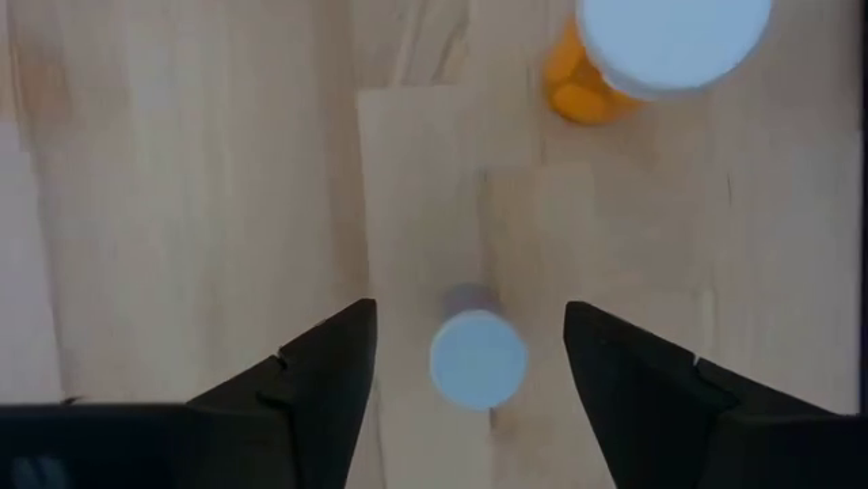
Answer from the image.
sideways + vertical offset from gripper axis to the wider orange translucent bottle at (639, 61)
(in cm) right: 3.9 and up: 6.2
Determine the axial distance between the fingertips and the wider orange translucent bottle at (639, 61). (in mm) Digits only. 19
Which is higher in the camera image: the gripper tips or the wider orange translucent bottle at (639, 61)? the wider orange translucent bottle at (639, 61)
